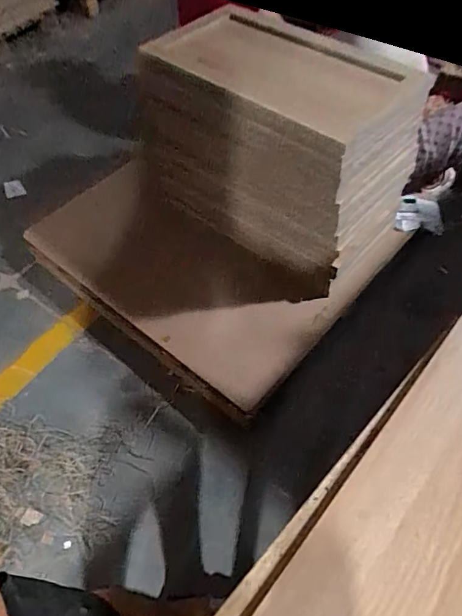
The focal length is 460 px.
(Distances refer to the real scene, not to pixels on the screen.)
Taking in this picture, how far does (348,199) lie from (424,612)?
40.08 inches

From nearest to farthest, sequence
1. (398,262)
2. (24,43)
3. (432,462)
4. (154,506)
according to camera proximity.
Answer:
(432,462), (154,506), (398,262), (24,43)

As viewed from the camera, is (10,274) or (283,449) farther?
(10,274)

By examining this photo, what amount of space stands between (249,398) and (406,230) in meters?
0.886

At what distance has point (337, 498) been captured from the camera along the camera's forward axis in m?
0.486

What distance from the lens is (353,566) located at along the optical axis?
454 mm

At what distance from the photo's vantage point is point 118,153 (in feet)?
6.348

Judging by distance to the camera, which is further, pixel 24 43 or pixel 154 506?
pixel 24 43

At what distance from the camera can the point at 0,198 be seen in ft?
6.572

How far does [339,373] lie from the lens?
1342mm

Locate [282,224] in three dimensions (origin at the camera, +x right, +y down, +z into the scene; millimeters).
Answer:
(164, -265, 1473)

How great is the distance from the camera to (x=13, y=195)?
6.566ft

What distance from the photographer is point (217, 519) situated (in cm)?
129.5

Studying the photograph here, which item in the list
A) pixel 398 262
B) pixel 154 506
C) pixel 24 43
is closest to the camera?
pixel 154 506

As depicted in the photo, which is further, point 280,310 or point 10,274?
point 10,274

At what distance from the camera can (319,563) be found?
1.506 ft

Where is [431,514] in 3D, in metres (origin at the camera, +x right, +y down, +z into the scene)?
(0.205, 0.211, 0.474)

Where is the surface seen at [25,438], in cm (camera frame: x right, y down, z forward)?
(-62.2, 39.5, 140.0)

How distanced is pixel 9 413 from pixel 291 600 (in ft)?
4.166

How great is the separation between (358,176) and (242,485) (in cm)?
90.6

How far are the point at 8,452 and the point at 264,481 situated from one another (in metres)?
0.761

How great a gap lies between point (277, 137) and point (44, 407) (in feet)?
3.586

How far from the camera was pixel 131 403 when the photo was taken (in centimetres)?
147.4
